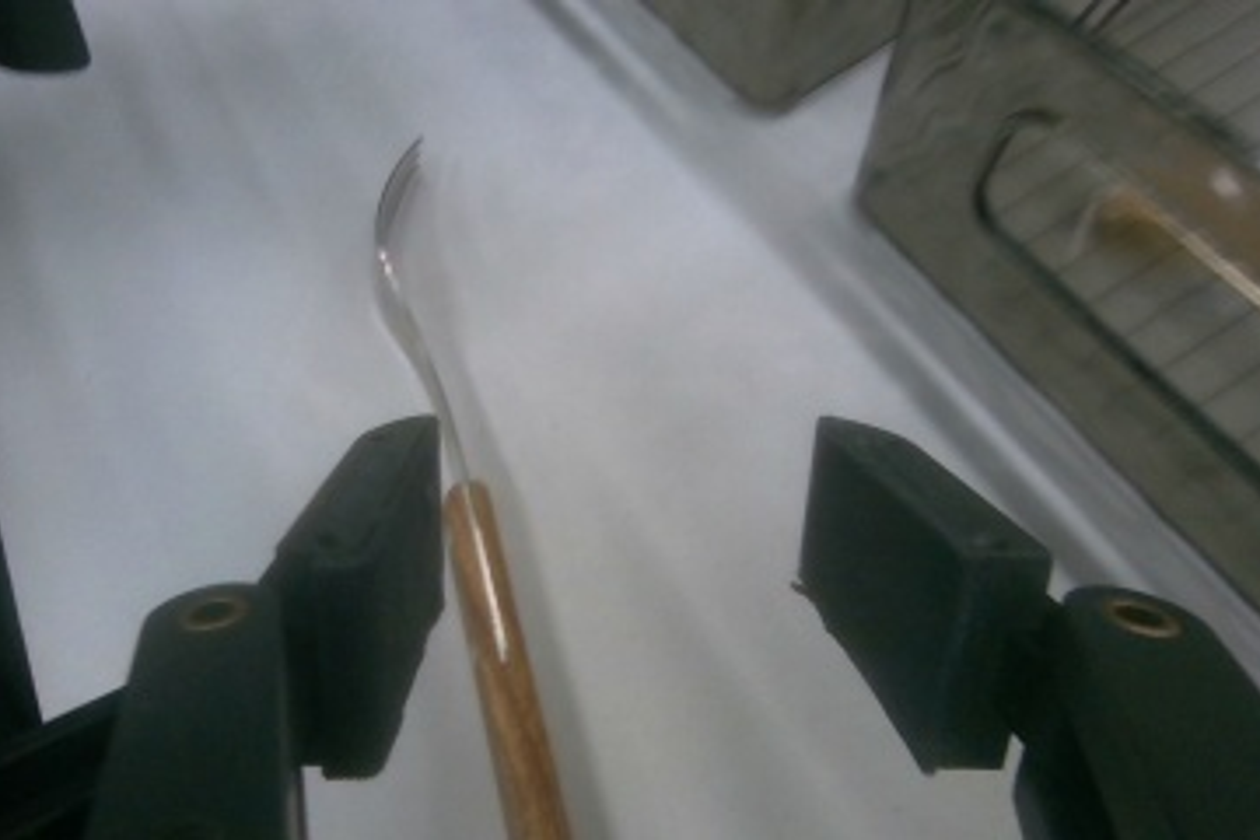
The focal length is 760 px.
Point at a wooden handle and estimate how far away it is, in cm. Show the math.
Location: (488, 600)
Endpoints: (473, 669), (527, 658)
Apparent span = sqrt((527 - 473)^2 + (669 - 658)^2) = 55 px
True span: about 1.2 cm
Distance from the camera = focal length * true span / apparent span = 760 * 1.2 / 55 = 16.6 cm
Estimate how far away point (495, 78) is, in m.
0.232
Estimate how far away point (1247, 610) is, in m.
0.151
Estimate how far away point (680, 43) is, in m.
0.225
